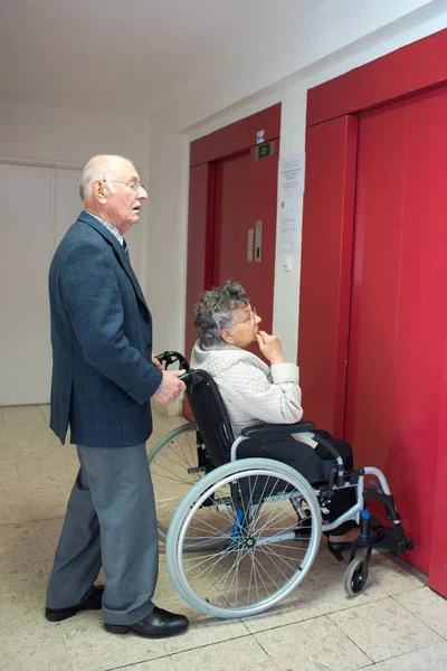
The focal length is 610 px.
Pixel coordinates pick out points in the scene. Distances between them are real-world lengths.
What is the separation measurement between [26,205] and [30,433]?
5.99ft

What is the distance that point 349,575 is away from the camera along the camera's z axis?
2129 millimetres

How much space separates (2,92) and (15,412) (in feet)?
7.81

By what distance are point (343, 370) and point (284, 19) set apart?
1.69m

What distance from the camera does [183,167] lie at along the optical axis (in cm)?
443

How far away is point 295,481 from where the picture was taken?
1979 millimetres

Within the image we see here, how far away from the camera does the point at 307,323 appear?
9.84 feet

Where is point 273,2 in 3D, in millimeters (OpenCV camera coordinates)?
(225, -1502, 2766)

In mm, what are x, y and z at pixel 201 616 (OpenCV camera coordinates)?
(-73, 943, 2053)

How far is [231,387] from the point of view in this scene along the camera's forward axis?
2020 millimetres

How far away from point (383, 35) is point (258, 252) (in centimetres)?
137

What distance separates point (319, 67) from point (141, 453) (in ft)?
6.55

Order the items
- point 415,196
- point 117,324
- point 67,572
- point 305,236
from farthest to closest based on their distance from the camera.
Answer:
point 305,236
point 415,196
point 67,572
point 117,324

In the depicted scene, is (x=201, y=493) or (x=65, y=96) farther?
(x=65, y=96)

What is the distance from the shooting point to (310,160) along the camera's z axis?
2977 millimetres

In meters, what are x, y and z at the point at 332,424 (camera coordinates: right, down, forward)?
(0.50, 0.41, 2.83)

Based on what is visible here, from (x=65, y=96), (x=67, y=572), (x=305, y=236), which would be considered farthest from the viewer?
(x=65, y=96)

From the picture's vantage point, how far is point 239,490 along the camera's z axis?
2.01 meters

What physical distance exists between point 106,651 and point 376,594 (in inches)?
38.4

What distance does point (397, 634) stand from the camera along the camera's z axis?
6.48 feet

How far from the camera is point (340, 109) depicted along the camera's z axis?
8.91 ft

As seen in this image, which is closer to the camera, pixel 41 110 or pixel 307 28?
pixel 307 28

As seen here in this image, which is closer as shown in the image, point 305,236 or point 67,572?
point 67,572
